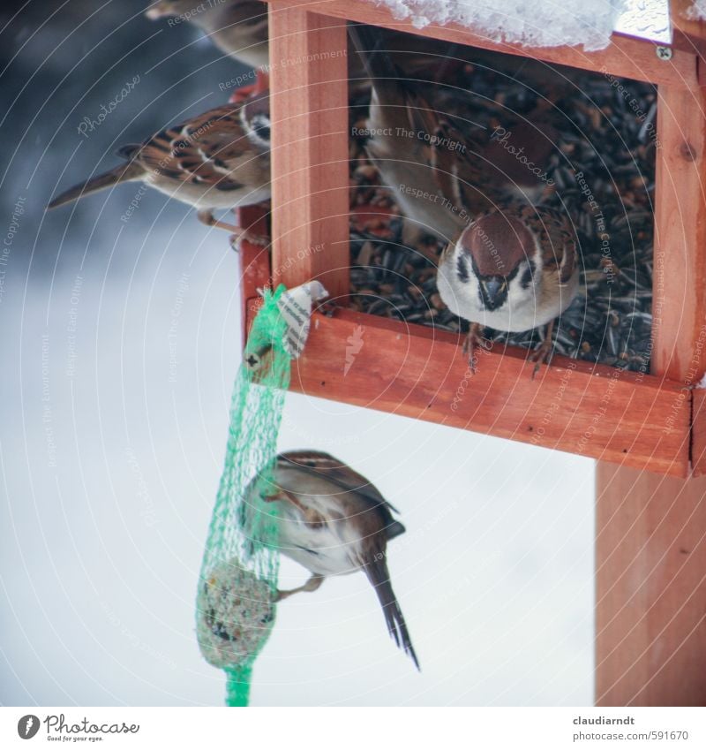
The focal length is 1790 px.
Question: Depth of the wooden post located at (309, 147) from the viewer? No need to be exact.
Answer: 92 cm

Question: Depth of the white paper tag on net from the viewer? No need to be exact.
Answer: 92 cm

Question: Depth of the green mesh net bag from the viewer? No need to be exact.
Answer: 101 cm

Question: Depth of pixel (537, 24) from the viewer? No need to be exact.
Answer: 90 cm

